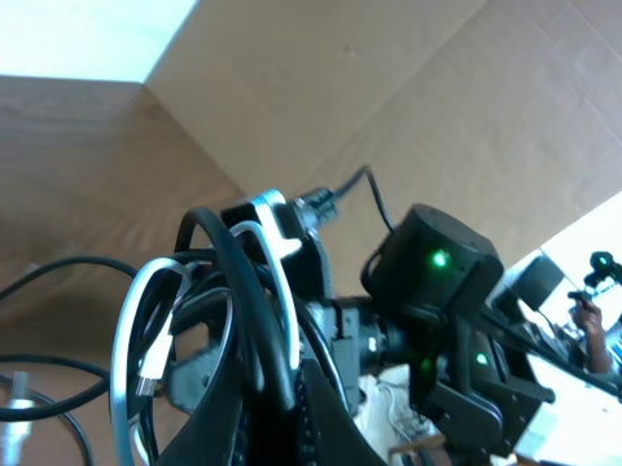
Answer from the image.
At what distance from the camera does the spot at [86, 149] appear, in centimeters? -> Approx. 63.6 centimeters.
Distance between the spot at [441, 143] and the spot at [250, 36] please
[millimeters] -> Approx. 433 millimeters.
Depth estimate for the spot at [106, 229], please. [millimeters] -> Approx. 556 millimeters.
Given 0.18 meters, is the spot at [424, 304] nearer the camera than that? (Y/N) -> N.
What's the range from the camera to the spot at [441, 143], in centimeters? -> Approx. 82.2 centimeters.
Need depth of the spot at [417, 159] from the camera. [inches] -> Approx. 33.0 inches.
